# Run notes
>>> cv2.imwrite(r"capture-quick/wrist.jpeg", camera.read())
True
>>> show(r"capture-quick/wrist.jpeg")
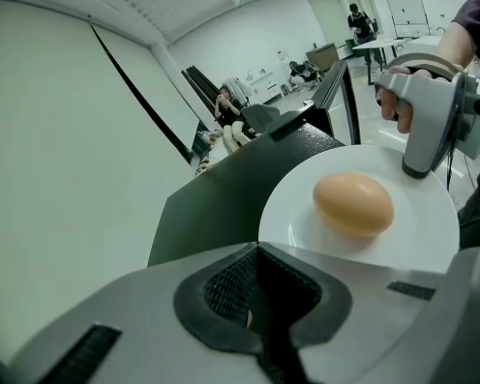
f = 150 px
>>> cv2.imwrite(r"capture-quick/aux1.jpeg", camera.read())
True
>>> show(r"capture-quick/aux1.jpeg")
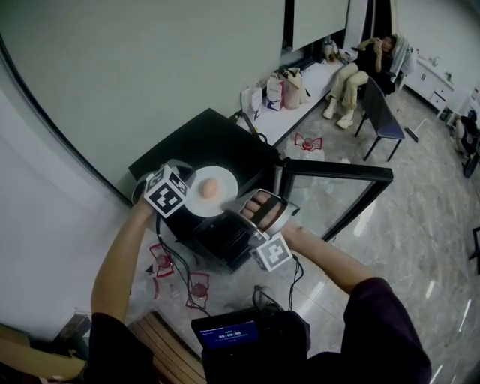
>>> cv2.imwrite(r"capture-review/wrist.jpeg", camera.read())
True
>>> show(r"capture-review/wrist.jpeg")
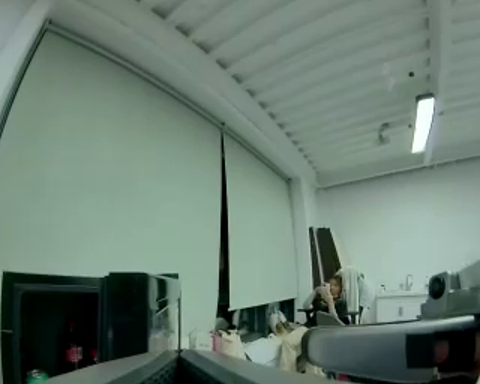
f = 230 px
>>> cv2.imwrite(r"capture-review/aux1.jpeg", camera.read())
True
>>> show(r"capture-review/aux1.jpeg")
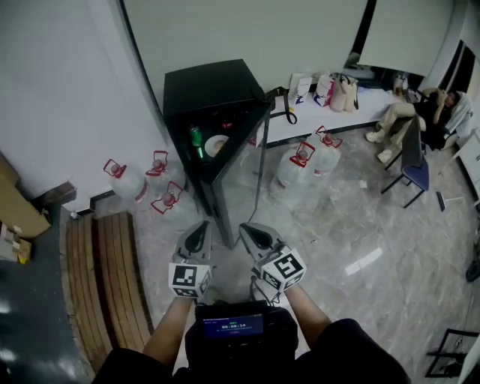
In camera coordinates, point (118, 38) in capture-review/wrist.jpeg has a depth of 135 centimetres.
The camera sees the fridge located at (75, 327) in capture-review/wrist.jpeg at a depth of 50 centimetres.
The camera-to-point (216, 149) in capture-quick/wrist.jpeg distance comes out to 237 centimetres.
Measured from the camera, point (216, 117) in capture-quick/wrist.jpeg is 234 centimetres away.
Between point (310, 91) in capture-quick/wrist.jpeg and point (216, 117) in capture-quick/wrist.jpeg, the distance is 244 centimetres.
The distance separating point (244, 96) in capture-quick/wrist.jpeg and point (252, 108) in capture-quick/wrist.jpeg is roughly 101 centimetres.
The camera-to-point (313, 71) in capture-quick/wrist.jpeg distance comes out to 246 centimetres.
